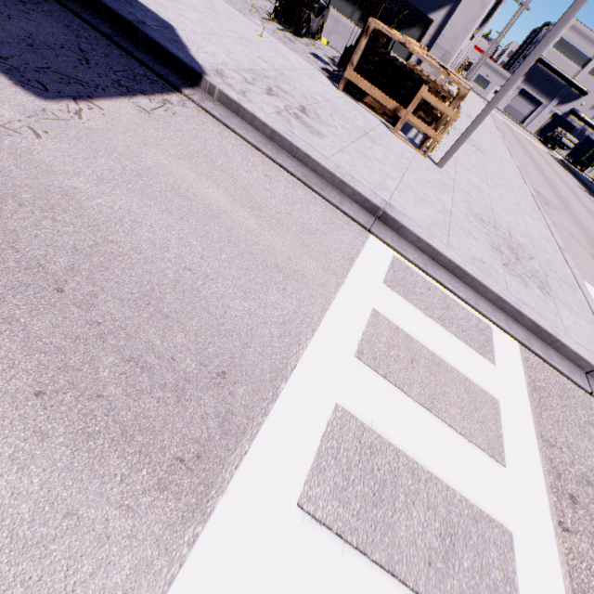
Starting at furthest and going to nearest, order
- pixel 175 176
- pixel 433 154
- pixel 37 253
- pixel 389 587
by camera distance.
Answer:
pixel 433 154 > pixel 175 176 > pixel 37 253 > pixel 389 587

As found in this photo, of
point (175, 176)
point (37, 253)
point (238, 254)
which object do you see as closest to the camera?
point (37, 253)

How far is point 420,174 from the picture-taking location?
6.86 meters

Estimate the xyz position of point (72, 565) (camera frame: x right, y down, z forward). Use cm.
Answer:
(-105, 126, 139)

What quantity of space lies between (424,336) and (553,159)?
55.3 m

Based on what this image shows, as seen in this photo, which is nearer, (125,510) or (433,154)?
(125,510)

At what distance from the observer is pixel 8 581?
129 cm

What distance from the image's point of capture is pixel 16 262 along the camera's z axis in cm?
208

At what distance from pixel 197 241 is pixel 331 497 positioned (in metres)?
2.47

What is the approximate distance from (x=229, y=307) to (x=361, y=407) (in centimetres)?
147

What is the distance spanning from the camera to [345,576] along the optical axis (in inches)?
72.2

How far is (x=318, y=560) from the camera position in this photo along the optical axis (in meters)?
1.83

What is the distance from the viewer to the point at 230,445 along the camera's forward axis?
1987mm

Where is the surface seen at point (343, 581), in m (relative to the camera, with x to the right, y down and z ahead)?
(0.29, 1.74, 1.82)

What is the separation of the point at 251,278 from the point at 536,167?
98.0 ft

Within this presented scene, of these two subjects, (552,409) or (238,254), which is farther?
(552,409)

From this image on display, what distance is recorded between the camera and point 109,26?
4.79 meters

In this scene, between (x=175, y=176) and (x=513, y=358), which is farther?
(x=513, y=358)

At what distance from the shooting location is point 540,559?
2.52 m

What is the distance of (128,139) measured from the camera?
11.2ft

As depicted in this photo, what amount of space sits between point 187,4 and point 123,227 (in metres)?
7.42

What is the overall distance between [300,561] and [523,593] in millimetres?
1911

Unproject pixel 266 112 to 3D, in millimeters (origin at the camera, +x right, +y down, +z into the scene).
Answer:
(-502, -3068, 4945)
